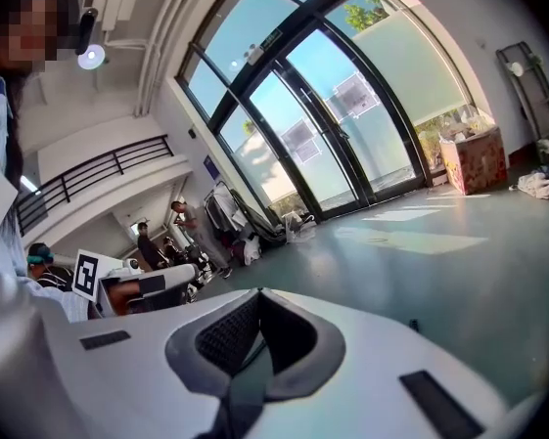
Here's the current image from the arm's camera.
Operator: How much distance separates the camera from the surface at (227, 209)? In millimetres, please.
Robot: 2382 mm
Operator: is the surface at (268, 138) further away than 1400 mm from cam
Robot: yes
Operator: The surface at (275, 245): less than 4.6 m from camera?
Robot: yes
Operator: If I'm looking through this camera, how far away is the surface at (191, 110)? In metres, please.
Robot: 2.232 m
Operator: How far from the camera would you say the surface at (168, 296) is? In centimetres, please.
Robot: 15.2 cm
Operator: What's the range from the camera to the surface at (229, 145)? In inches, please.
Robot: 100.6 in
